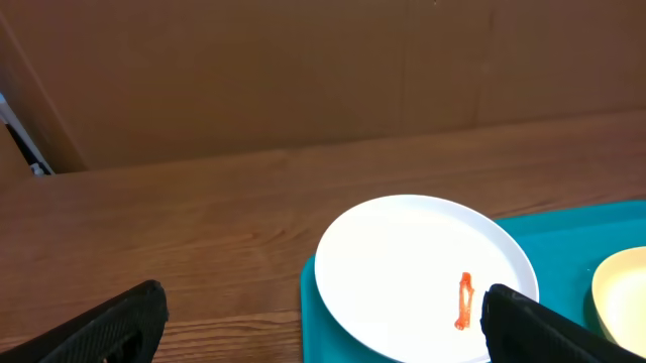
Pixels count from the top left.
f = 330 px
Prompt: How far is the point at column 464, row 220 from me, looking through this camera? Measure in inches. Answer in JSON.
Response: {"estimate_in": 13.0}

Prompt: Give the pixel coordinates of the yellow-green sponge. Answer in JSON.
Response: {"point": null}

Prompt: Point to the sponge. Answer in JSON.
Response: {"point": null}

